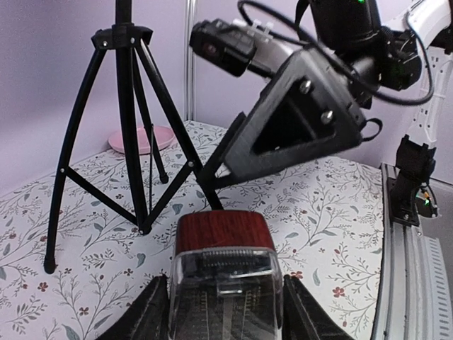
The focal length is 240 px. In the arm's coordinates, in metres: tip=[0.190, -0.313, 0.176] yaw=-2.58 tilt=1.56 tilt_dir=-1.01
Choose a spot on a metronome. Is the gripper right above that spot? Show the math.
Metronome: pixel (226, 245)
Spot straight below the gripper: (225, 288)
Gap right in the image ≈ -0.001 m
Gap up in the image ≈ -0.002 m
Image right, in the arm's axes = (cos(yaw), sin(yaw)) = (cos(-2.58), sin(-2.58)) = (-0.846, -0.533)
Image up, in the arm's axes = (-sin(yaw), cos(yaw)) = (0.533, -0.846)
Move = gap right × image right + gap up × image up = -0.001 × (-0.846, -0.533) + (-0.002) × (0.533, -0.846) = (0.000, 0.002) m
Target = tip + move = (0.190, -0.313) + (0.000, 0.002) = (0.190, -0.311) m
Distance to move = √(0.000² + 0.002²) = 0.002 m
Lined up (within 0.02 m)? 0.002 < 0.02, so yes
